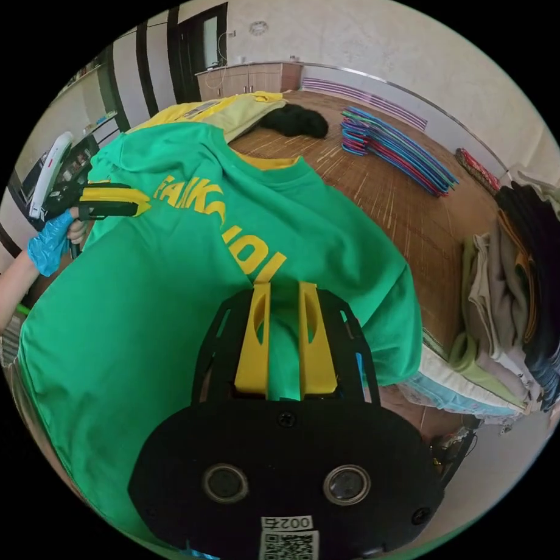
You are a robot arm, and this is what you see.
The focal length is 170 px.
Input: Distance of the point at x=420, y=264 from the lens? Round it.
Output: approx. 24 cm
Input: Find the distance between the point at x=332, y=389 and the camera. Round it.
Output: approx. 6 cm
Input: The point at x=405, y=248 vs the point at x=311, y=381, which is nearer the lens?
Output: the point at x=311, y=381
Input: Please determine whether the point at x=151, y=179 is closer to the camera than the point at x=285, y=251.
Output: no
